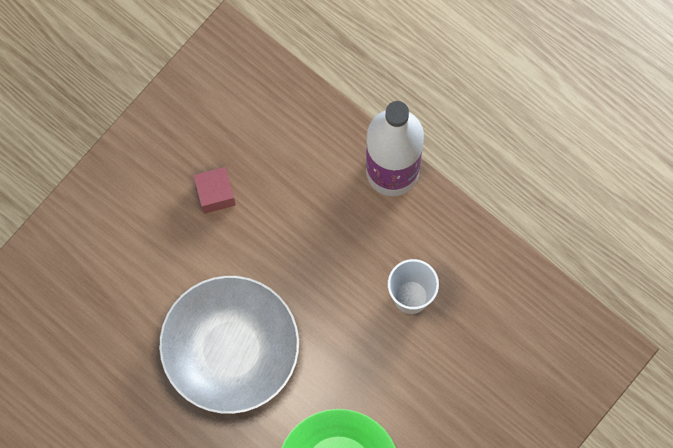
So how far away from us is the spot at pixel (428, 280) in this picture?
Its depth is about 264 cm.

Depth reading at the bowl at (229, 344)?
Maybe 267 cm.

The block at (214, 190) or the spot at pixel (85, 80), farther from camera?
Looks like the spot at pixel (85, 80).

